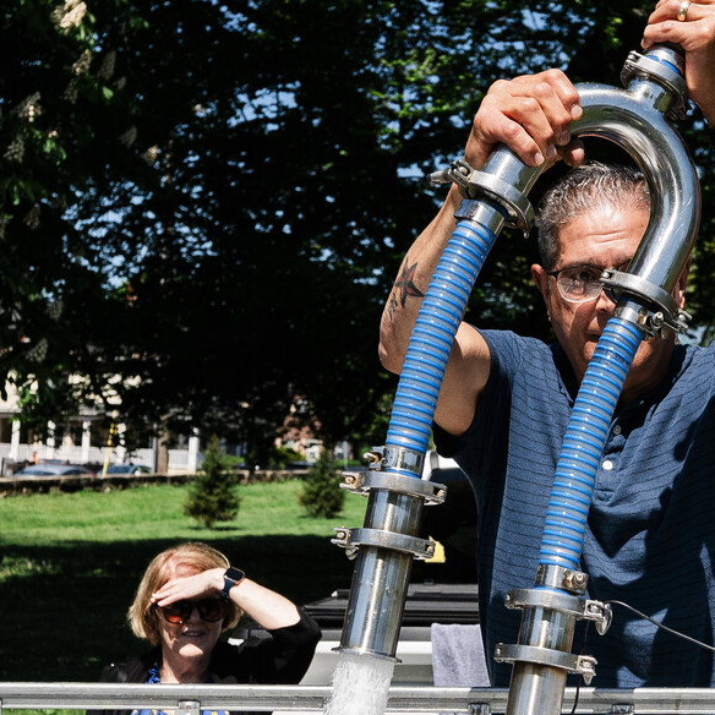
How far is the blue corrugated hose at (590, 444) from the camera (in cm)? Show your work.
Opposite edges: (620, 319), (555, 565)
Real size ~ 36.7 cm
Size in pixels = sqrt((620 - 555)**2 + (565 - 319)**2) = 254 px
Focal length ~ 1320 px
Depth = focal length * real size / size in pixels = 1320 * 36.7 / 254 = 190.7 cm
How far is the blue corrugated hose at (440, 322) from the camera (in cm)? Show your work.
Opposite edges: (474, 221), (401, 446)
Real size ~ 35.8 cm
Size in pixels = sqrt((474 - 401)**2 + (446 - 221)**2) = 237 px
Depth = focal length * real size / size in pixels = 1320 * 35.8 / 237 = 199.4 cm
